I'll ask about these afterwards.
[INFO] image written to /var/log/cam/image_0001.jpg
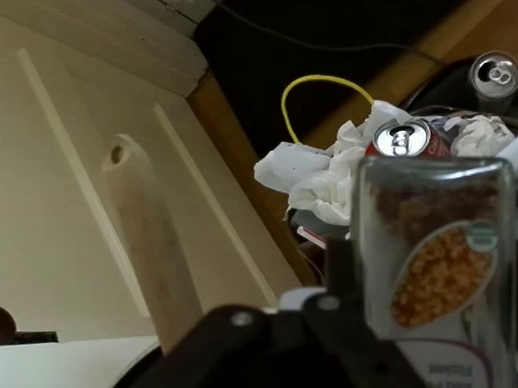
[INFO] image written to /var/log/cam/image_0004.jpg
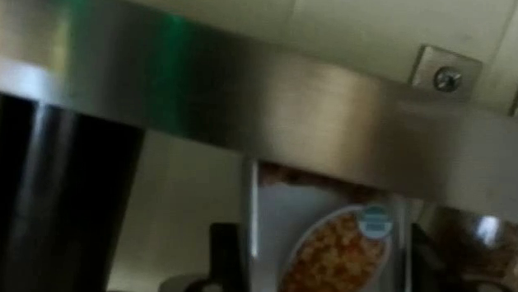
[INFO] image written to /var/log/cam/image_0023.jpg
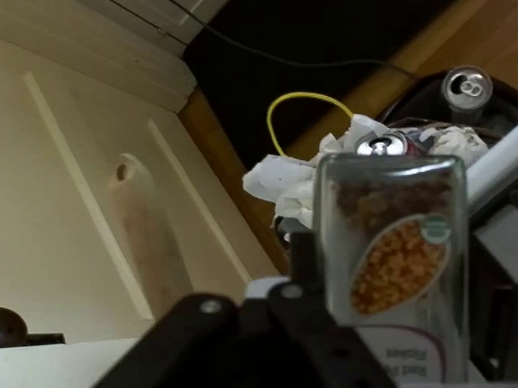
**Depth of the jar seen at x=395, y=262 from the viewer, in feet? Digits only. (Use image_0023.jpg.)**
0.5

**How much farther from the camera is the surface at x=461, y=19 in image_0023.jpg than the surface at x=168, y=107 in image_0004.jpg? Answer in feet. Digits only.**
3.8

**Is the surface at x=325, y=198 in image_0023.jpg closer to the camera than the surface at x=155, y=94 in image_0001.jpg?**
Yes

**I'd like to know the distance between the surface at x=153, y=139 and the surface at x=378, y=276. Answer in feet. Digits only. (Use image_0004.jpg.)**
0.3

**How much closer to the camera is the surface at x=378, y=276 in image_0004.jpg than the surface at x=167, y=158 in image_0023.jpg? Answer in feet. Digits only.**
4.6

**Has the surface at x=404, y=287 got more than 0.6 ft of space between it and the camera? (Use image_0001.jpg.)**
No

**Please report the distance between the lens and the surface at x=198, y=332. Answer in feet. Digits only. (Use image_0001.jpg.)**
0.4

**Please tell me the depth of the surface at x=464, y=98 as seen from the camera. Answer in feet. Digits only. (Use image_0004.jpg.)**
0.8

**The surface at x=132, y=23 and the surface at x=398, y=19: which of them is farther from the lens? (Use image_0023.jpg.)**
surface at x=132, y=23

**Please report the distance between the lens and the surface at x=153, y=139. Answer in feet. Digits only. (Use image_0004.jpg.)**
0.7

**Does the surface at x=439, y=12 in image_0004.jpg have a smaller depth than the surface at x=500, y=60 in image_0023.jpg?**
Yes

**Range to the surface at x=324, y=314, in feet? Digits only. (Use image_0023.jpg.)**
0.4

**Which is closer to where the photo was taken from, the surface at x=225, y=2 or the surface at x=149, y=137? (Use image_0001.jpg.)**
surface at x=149, y=137

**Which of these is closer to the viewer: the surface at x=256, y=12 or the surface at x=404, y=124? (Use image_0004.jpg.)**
surface at x=404, y=124

